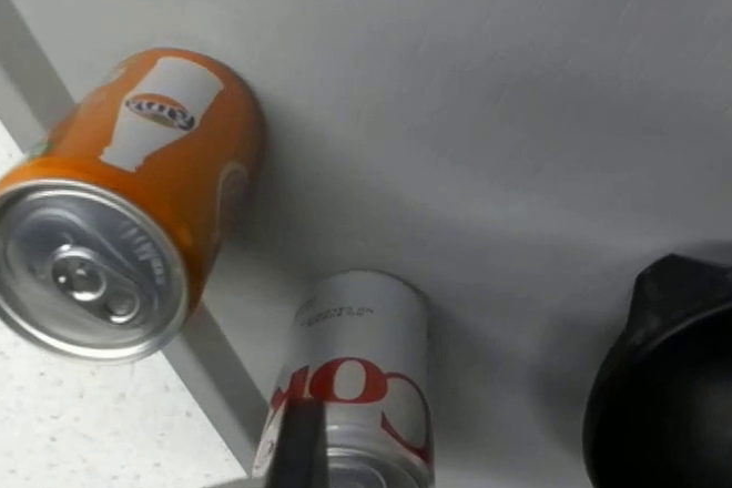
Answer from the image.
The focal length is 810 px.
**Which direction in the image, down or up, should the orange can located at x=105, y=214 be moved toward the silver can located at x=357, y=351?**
down

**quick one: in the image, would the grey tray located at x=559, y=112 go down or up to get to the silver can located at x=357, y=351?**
down

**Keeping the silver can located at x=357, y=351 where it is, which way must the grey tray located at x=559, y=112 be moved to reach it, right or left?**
left

